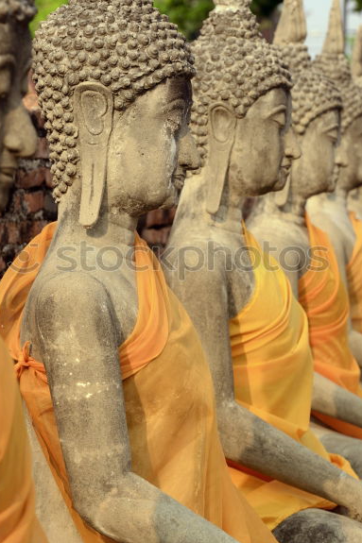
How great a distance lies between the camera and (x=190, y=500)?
393cm

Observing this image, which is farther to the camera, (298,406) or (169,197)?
(298,406)

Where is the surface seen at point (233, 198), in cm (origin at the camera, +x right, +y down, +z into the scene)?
(20, -27, 520)

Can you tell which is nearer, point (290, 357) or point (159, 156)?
point (159, 156)

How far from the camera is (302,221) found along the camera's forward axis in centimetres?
646

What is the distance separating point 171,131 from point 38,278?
0.57m

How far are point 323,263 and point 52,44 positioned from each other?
8.92 ft

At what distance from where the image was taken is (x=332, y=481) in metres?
4.84

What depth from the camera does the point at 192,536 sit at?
3.56 m

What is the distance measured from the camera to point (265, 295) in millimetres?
5062

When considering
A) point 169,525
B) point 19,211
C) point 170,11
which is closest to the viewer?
point 169,525

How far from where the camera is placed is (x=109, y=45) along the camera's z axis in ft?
13.0

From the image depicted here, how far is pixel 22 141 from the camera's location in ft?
9.26

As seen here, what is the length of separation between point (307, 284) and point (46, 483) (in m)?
2.75

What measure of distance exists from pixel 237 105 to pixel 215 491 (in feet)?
5.40

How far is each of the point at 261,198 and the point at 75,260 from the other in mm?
2540

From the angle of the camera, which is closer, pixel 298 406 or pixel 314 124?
pixel 298 406

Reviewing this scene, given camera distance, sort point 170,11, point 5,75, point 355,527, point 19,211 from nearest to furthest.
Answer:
point 5,75 < point 355,527 < point 19,211 < point 170,11

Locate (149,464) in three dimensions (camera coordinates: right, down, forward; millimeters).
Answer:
(-86, 534, 3908)

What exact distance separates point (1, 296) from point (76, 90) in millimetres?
629

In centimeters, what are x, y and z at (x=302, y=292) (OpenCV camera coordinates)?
(55, 9, 636)

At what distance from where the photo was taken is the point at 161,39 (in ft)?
13.1

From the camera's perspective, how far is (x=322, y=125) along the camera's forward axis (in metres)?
6.45
